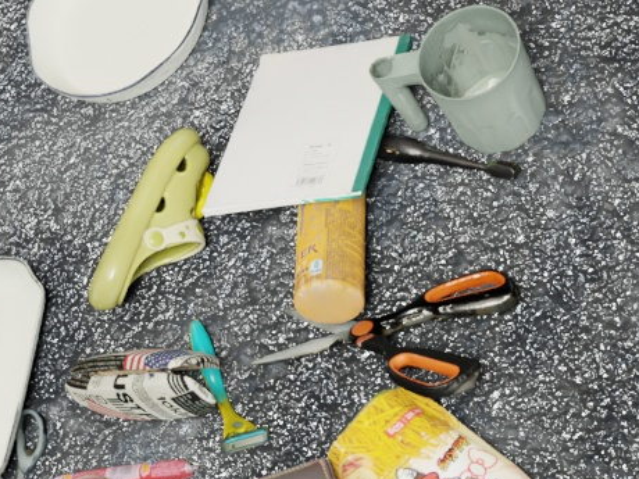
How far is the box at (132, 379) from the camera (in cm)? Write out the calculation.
Edges: (65, 389), (213, 390)
Actual size parallel to the image plane ≈ 13.0 cm
Apparent size = √((213 - 65)² + (390 - 389)²) = 148 px
Focal length ≈ 1270 px
Depth = focal length × actual size / apparent size = 1270 × 13.0 / 148 = 111.6 cm
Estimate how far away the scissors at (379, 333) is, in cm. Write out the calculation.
Edges: (263, 364), (494, 269)
Actual size parallel to the image plane ≈ 20.4 cm
Apparent size = √((494 - 263)² + (364 - 269)²) = 250 px
Depth = focal length × actual size / apparent size = 1270 × 20.4 / 250 = 103.6 cm
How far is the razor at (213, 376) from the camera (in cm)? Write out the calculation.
Edges: (197, 320), (237, 451)
Actual size parallel to the image plane ≈ 12.0 cm
Apparent size = √((237 - 197)² + (451 - 320)²) = 137 px
Depth = focal length × actual size / apparent size = 1270 × 12.0 / 137 = 111.2 cm
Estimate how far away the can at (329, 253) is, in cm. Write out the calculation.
Edges: (329, 201), (329, 324)
Actual size parallel to the image plane ≈ 10.3 cm
Apparent size = 324 - 201 = 123 px
Depth = focal length × actual size / apparent size = 1270 × 10.3 / 123 = 106.3 cm
